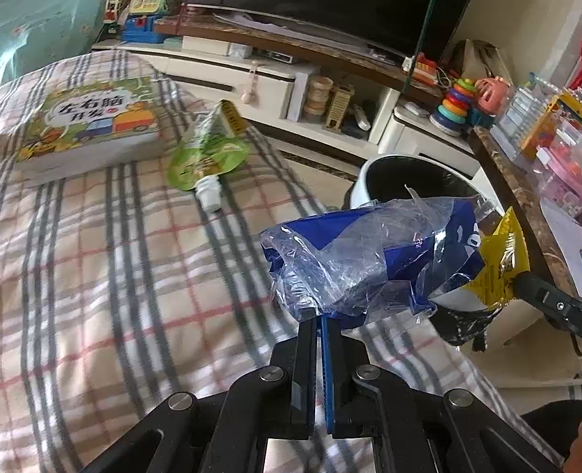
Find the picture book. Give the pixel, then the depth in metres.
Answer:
(94, 122), 0.240 metres

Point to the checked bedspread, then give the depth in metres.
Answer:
[74,271], 0.166 metres

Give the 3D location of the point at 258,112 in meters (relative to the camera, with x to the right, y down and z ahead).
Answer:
(-0.139, -0.505, 1.133)

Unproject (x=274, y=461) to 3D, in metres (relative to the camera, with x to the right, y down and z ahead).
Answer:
(-0.011, 0.116, 0.121)

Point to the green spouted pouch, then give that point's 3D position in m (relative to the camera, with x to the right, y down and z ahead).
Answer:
(209, 151), at (-0.073, -0.074, 0.245)

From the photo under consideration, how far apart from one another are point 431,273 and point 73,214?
25.5 centimetres

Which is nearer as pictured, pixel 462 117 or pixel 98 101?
pixel 98 101

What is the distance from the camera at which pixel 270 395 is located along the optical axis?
0.234 feet

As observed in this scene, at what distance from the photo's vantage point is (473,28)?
0.90 meters

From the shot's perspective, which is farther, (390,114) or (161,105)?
(390,114)

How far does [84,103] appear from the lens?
26.2 cm

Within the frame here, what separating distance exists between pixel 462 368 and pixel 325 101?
1125mm

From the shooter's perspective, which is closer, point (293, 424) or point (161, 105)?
point (293, 424)

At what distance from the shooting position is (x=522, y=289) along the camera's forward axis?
5.48 inches

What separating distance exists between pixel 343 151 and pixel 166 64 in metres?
0.88

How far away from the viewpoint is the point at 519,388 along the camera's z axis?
582 millimetres

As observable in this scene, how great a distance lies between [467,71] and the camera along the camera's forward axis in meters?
0.96

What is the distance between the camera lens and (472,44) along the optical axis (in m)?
0.91

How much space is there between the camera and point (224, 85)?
1077 mm

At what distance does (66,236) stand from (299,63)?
1.18 meters
